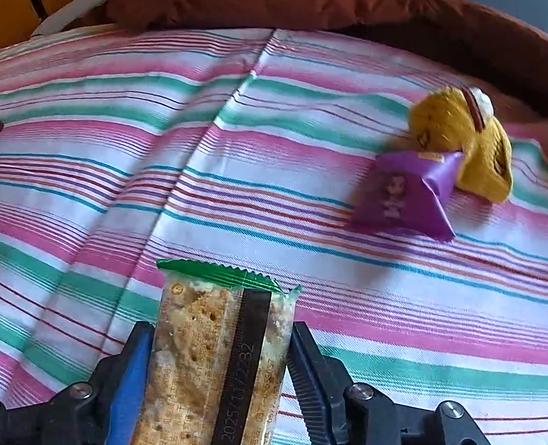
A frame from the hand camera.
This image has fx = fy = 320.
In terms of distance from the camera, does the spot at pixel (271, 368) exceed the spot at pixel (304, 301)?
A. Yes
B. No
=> B
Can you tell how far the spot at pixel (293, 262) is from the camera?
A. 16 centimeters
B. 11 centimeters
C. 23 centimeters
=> A
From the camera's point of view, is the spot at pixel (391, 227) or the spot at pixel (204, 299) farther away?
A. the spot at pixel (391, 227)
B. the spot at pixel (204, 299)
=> A
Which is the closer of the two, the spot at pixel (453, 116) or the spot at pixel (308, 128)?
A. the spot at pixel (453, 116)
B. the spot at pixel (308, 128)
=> A
